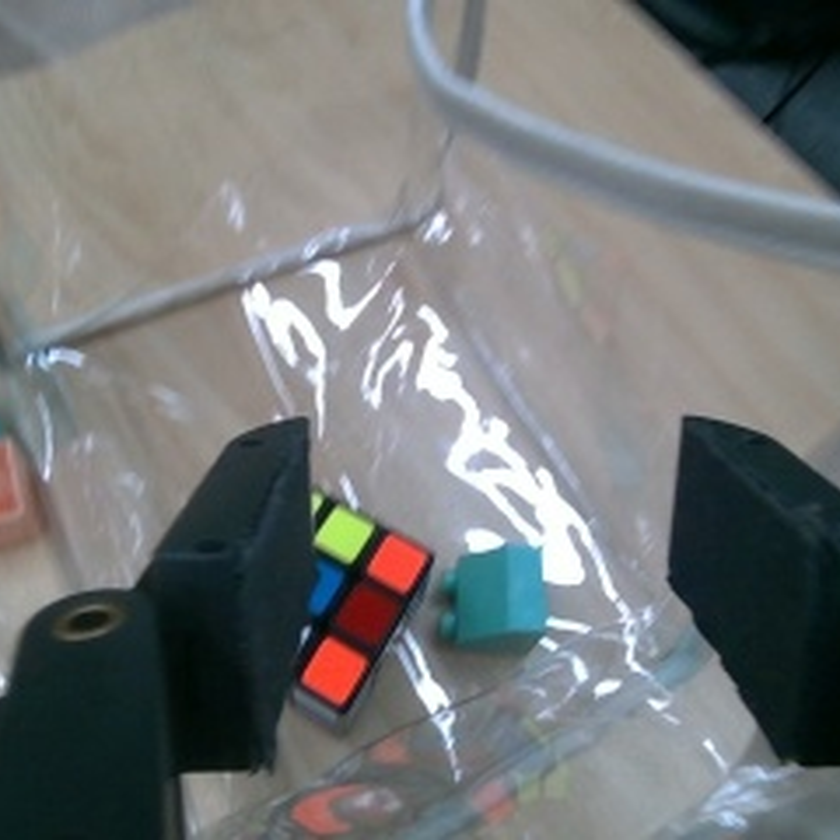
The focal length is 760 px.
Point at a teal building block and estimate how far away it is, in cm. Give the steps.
Location: (495, 621)
Edges: (493, 551), (493, 649)
Size in pixels = 649 − 551 = 98 px
Physical size ≈ 3.3 cm
Distance = focal length × physical size / size in pixels = 760 × 3.3 / 98 = 25.6 cm
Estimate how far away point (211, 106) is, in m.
0.40
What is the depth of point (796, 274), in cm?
39.3
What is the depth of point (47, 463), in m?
0.30
